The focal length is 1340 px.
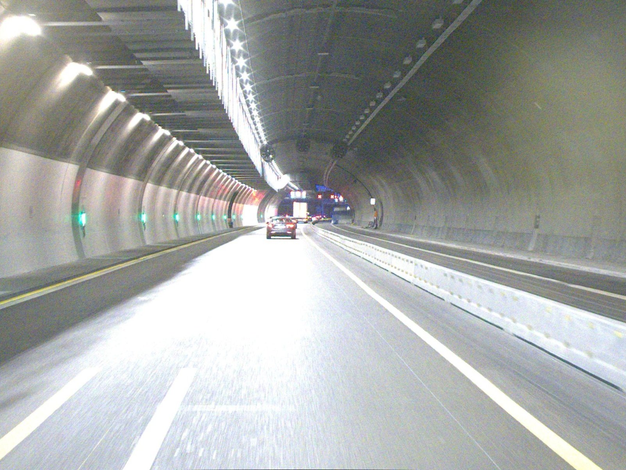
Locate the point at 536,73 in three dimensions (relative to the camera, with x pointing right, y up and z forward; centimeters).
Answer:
(718, 513, 4311)

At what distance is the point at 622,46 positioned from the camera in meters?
33.7

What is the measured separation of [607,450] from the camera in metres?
8.58

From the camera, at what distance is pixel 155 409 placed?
10.3m

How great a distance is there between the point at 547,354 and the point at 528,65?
29.3 meters

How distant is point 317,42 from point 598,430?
4364cm

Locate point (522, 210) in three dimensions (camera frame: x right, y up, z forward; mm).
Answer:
(9337, 1062, 59846)

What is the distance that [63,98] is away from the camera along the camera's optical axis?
107ft

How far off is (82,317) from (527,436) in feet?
36.1

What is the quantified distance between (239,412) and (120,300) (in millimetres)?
13160

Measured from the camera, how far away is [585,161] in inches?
1804

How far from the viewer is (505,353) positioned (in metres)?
14.5

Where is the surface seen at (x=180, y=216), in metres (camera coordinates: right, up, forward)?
(-7.75, 1.07, 78.31)

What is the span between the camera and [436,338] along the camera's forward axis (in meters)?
16.1

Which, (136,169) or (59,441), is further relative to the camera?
(136,169)

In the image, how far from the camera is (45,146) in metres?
34.0

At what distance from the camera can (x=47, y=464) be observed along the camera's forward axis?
8001 millimetres

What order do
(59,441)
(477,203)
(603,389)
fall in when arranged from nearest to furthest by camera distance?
1. (59,441)
2. (603,389)
3. (477,203)

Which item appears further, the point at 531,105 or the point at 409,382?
the point at 531,105

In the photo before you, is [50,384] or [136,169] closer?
[50,384]

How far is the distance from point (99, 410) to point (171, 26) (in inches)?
675

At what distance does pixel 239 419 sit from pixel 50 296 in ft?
49.0

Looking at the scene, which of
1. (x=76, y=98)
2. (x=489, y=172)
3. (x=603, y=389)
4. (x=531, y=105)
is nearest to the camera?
(x=603, y=389)
